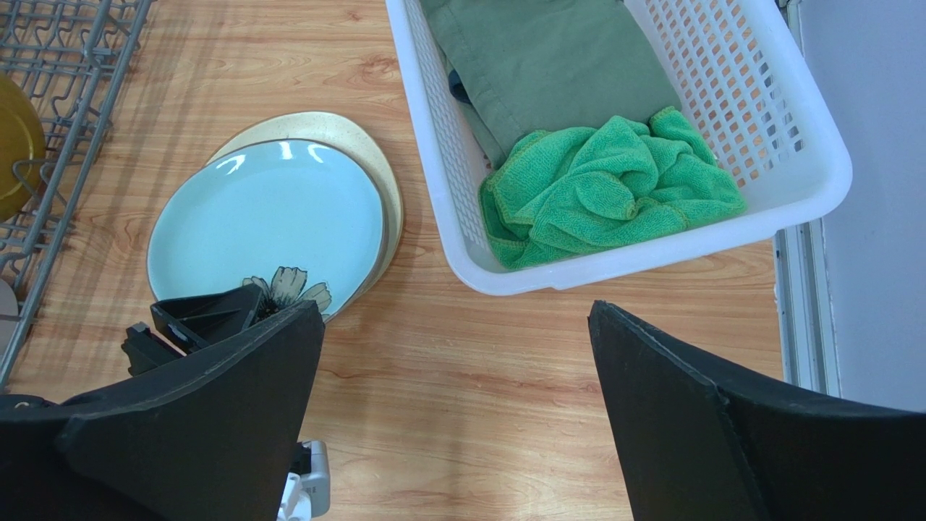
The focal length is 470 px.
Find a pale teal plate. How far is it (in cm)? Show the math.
Position in the image: (267, 223)
Endpoints: (161, 213), (384, 233)
Span in the image = √((384 - 161)² + (233 - 213)²) = 224 px
Real span ≈ 19.7 cm
Depth = focal length × real span / span in the image = 470 × 19.7 / 224 = 41.3 cm
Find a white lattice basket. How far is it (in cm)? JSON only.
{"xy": [804, 163], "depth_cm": 30.9}
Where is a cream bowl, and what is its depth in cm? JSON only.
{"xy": [375, 163], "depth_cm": 41.7}
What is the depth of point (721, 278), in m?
0.38
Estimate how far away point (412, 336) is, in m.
0.40
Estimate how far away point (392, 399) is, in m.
0.38
